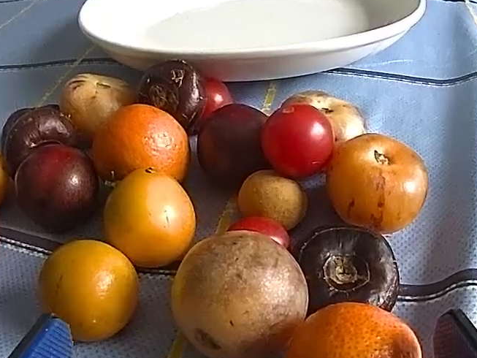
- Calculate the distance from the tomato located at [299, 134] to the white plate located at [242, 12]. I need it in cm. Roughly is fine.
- It's about 21 cm.
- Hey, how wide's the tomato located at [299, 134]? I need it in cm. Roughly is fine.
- It's about 3 cm across.
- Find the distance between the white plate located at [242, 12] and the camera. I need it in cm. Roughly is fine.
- Around 35 cm.
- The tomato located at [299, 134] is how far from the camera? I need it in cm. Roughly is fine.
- Around 18 cm.
